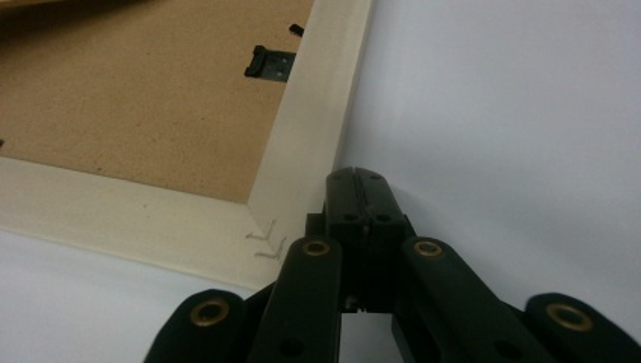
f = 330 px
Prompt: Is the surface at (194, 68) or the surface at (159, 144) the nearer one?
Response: The surface at (159, 144)

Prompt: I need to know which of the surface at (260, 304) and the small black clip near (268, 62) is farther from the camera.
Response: The small black clip near (268, 62)

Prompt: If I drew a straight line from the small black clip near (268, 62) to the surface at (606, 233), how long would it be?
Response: Roughly 14.1 centimetres

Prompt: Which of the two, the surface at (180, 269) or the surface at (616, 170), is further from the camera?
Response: The surface at (616, 170)

